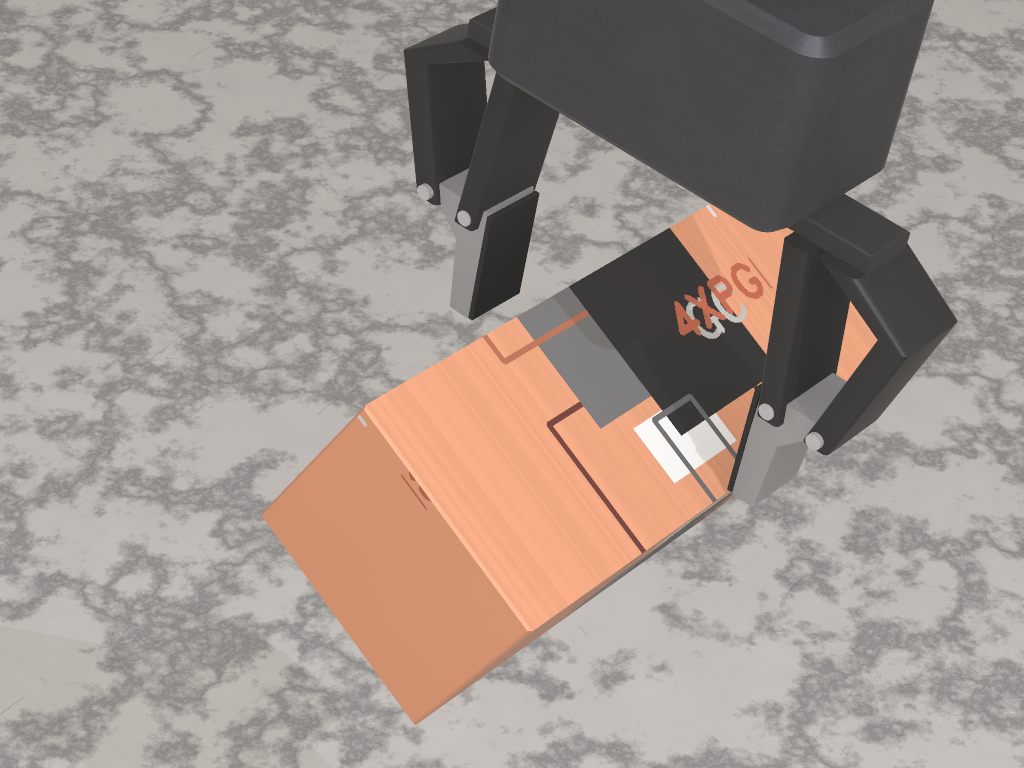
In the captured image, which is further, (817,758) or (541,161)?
(817,758)

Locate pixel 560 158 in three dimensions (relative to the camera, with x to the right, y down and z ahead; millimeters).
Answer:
(43, -201, 2301)

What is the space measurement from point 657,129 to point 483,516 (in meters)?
0.105

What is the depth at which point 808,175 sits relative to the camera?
611mm

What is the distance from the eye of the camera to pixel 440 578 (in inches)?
25.44

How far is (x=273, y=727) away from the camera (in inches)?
67.34

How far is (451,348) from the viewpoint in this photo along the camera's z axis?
206.2 centimetres

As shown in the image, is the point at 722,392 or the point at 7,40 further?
the point at 7,40

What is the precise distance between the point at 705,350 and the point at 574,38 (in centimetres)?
11.2

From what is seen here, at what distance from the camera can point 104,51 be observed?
241.6 cm

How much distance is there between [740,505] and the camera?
6.299ft

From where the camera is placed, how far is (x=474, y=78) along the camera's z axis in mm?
708

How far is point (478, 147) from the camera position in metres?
0.688

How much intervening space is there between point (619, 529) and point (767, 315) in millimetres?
95

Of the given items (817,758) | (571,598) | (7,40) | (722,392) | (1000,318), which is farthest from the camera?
(7,40)

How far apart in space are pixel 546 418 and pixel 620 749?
1.071 m

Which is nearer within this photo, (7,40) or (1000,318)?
(1000,318)

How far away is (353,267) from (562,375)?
148.2 cm

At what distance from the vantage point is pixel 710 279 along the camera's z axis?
0.719 m

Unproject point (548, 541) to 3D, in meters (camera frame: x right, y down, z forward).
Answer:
(0.009, 0.040, 0.647)

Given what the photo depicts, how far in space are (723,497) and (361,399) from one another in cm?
131.4

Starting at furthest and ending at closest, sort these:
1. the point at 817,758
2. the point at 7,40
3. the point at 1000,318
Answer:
1. the point at 7,40
2. the point at 1000,318
3. the point at 817,758

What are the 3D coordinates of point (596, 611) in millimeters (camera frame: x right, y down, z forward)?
(60, 160, 1818)
